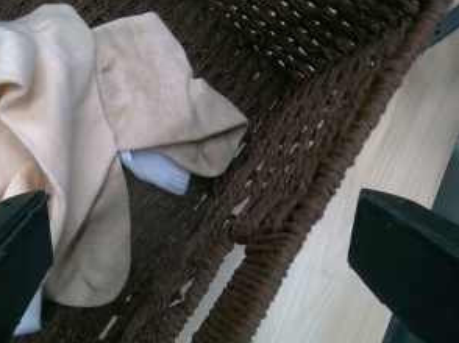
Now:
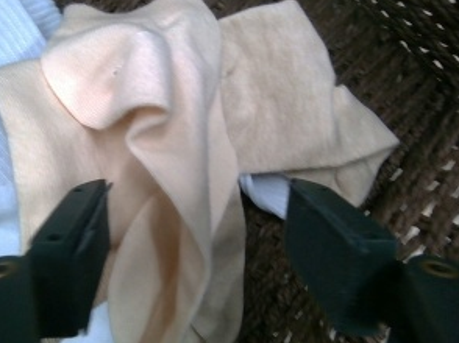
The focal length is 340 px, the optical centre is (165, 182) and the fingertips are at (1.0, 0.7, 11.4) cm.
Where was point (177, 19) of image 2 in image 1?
[47, 25]
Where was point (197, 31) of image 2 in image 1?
[67, 35]
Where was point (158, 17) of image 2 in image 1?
[33, 24]
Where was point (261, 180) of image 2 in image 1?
[140, 156]
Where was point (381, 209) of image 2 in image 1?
[230, 172]
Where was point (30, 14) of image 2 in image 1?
out of view
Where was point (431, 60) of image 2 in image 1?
[277, 60]
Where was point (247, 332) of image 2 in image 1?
[137, 285]
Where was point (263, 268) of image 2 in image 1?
[148, 231]
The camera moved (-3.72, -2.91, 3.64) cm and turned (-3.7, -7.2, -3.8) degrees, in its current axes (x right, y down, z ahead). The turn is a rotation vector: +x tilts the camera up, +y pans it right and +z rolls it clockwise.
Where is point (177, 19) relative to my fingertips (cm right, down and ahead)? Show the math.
Same point in image 1: (47, 25)
Lens distortion: small
Corrected for the turn = (47, 25) rotated by (3.7, 7.2, 3.8) degrees = (101, -3)
Parallax in x = 101 - 177 = -76 px
Pixels from centre = 101 - 165 = -64 px
Depth = (focal length * move right - pixels from centre * move ahead) / parallax = (340 * (-3.72) - (-64) * 3.64) / (-76) = (-1264.8 - (-232.96)) / (-76) = -1031.84 / (-76) = 13.6 cm
Right of the camera = (x - centre x) * depth / focal length = (177 - 165) * 13.6 / 340 = 0.5 cm
Down from the camera = (y - centre y) * depth / focal length = (19 - 182) * 13.6 / 340 = -6.5 cm
From the fingertips = (right, down, depth) - fingertips = (0.5, -6.5, 13.6) - (1.0, 0.7, 11.4) = (-0.5, -7.2, 2.2) cm
Between the fingers? no
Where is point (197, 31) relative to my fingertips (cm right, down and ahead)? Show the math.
Same point in image 1: (67, 35)
Lens distortion: small
Corrected for the turn = (67, 35) rotated by (3.7, 7.2, 3.8) degrees = (120, 8)
Parallax in x = 120 - 197 = -77 px
Pixels from centre = 120 - 165 = -45 px
Depth = (focal length * move right - pixels from centre * move ahead) / parallax = (340 * (-3.72) - (-45) * 3.64) / (-77) = (-1264.8 - (-163.8)) / (-77) = -1101 / (-77) = 14.3 cm
Right of the camera = (x - centre x) * depth / focal length = (197 - 165) * 14.3 / 340 = 1.3 cm
Down from the camera = (y - centre y) * depth / focal length = (31 - 182) * 14.3 / 340 = -6.4 cm
From the fingertips = (right, down, depth) - fingertips = (1.3, -6.4, 14.3) - (1.0, 0.7, 11.4) = (0.3, -7.1, 2.9) cm
Between the fingers? no
